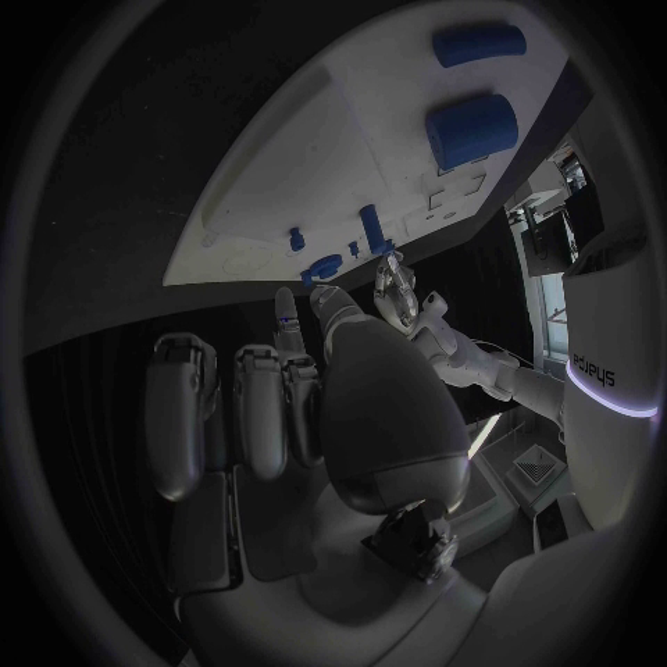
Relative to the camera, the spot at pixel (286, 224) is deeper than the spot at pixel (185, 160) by 7.4 centimetres.
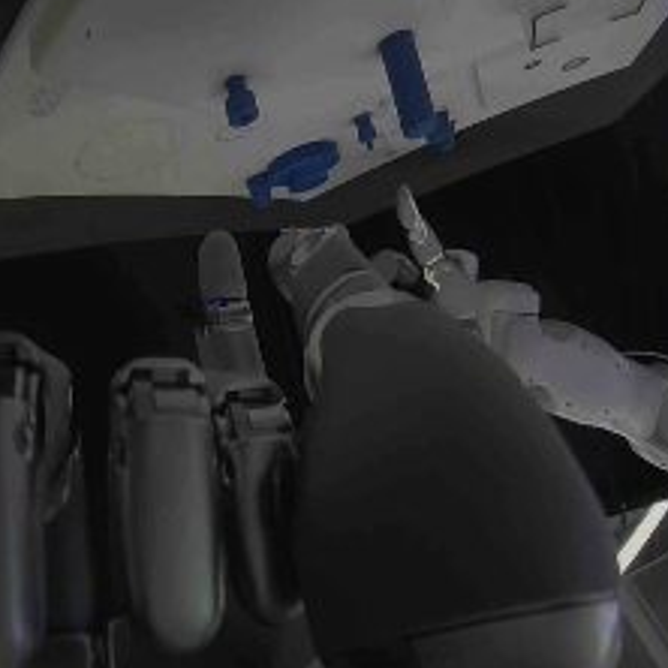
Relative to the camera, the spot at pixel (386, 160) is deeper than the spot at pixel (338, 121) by 16.2 centimetres.
